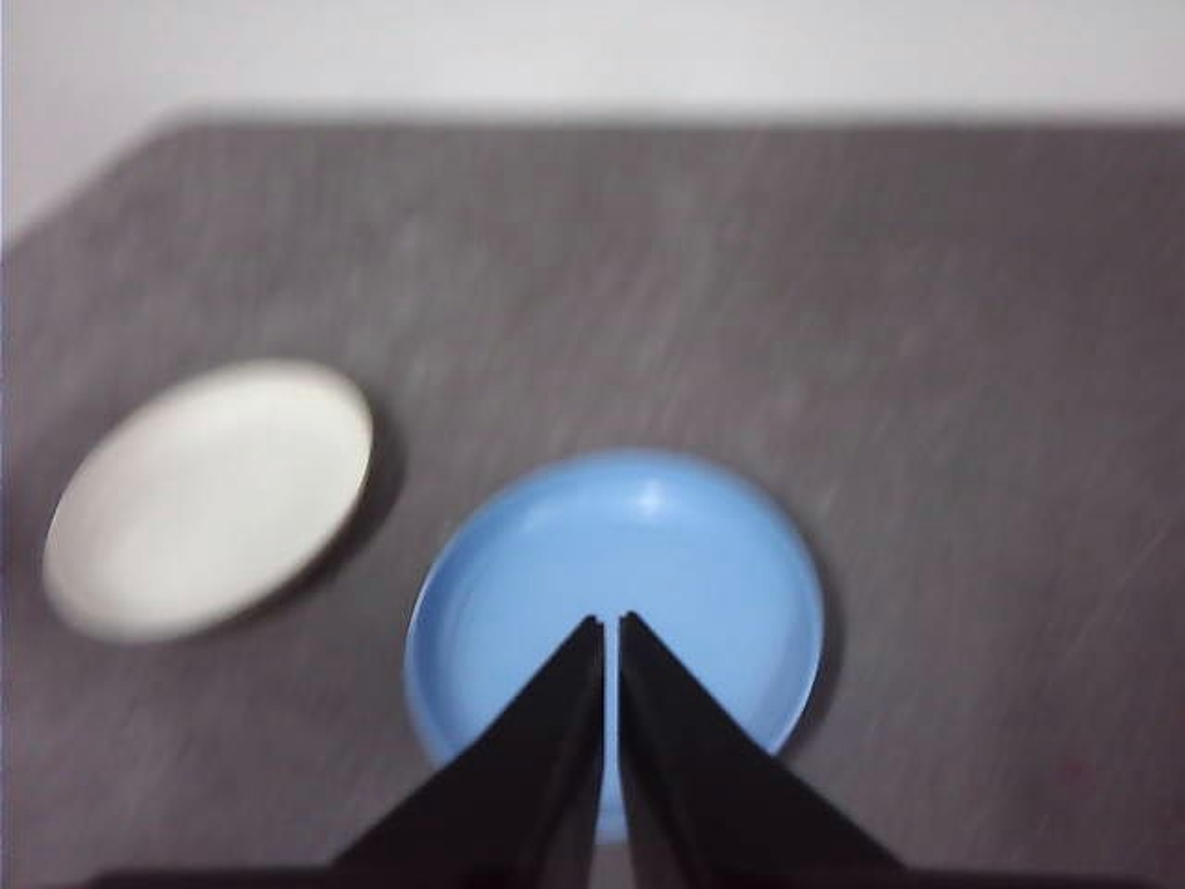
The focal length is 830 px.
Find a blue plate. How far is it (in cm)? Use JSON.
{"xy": [669, 538], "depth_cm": 44.7}
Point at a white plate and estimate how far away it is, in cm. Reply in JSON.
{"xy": [219, 489], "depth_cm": 53.1}
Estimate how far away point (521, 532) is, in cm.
46.1
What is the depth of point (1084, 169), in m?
0.597
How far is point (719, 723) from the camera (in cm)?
8.9
